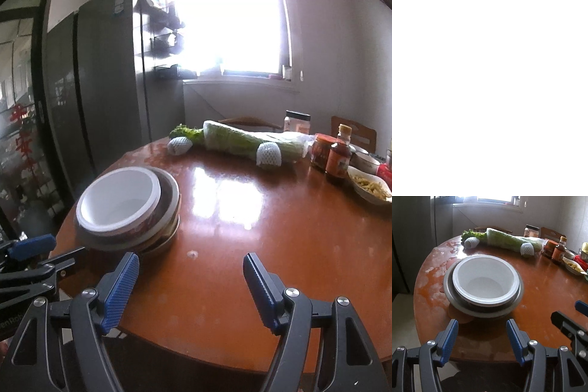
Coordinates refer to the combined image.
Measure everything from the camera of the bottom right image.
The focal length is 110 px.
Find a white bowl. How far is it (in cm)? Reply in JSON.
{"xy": [485, 279], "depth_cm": 22.7}
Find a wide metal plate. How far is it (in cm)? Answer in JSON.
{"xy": [482, 312], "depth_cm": 15.5}
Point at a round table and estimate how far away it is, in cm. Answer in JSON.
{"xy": [546, 293], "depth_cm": 28.3}
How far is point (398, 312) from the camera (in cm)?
98.1
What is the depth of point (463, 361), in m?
0.15
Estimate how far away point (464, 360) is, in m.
0.15
